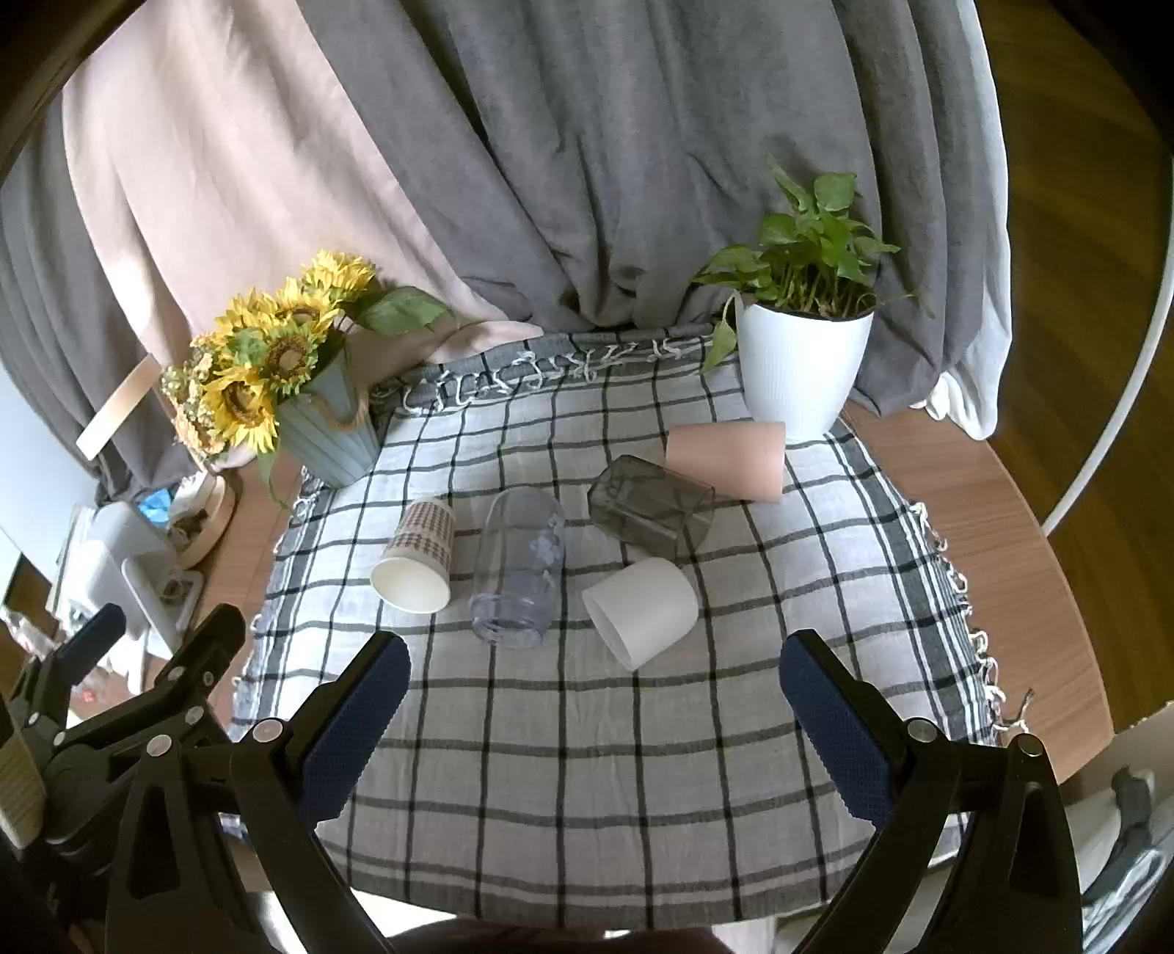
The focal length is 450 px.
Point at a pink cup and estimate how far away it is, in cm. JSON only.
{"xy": [739, 459], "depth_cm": 36.8}
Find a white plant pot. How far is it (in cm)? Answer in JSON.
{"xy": [800, 365], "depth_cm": 36.7}
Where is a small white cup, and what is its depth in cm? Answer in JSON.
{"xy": [409, 574], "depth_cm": 35.1}
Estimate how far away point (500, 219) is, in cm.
41.3
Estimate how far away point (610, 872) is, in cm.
22.7
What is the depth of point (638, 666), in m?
0.30
